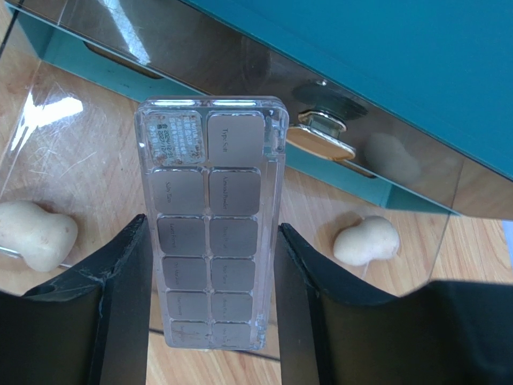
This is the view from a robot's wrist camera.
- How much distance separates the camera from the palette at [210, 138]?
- It's 12 centimeters away.
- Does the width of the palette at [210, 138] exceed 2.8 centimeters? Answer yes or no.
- Yes
